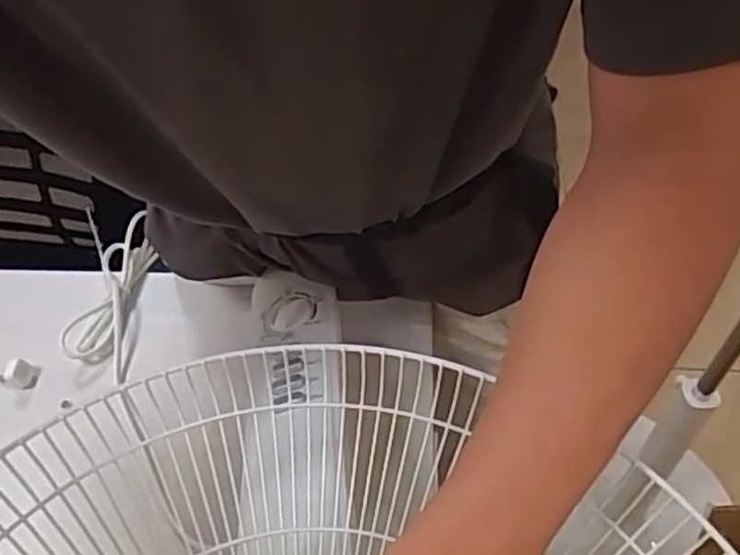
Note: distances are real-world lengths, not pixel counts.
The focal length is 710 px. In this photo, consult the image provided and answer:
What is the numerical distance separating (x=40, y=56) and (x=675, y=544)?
371 mm

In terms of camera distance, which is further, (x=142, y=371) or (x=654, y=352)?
(x=142, y=371)

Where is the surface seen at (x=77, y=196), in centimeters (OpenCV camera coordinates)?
(-37.5, -10.4, 91.6)

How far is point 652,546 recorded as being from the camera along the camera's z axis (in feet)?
1.15

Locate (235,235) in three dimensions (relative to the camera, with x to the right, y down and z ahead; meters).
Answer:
(-0.108, -0.034, 0.572)

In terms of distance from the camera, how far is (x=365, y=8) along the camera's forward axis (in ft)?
0.98

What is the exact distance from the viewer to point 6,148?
2.949 feet

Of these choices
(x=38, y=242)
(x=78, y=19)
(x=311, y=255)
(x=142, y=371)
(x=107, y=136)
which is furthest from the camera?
(x=38, y=242)

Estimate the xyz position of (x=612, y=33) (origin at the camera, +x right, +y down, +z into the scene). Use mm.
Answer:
(102, -103, 300)

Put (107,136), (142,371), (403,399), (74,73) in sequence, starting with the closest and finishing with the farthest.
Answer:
(74,73), (107,136), (403,399), (142,371)

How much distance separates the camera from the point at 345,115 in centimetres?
35.8

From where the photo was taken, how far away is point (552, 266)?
34.1 centimetres

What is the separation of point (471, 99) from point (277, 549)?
0.913 feet

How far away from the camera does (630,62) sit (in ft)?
0.99

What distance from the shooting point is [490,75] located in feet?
1.14

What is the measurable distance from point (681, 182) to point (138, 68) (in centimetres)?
24.1

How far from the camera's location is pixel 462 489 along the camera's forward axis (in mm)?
318

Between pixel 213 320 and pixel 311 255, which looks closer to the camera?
pixel 311 255

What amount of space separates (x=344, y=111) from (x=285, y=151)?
4.7 centimetres

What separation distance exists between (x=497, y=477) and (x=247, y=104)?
21.0 centimetres

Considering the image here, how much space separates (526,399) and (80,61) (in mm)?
248

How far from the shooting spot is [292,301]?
59.2cm
